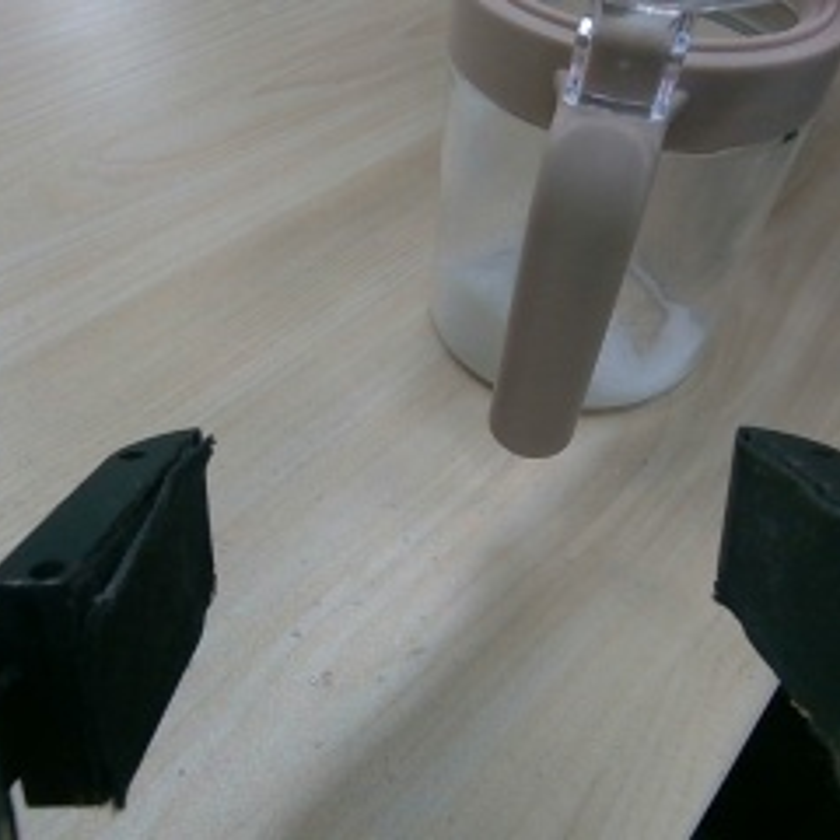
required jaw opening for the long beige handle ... 0.7 inches
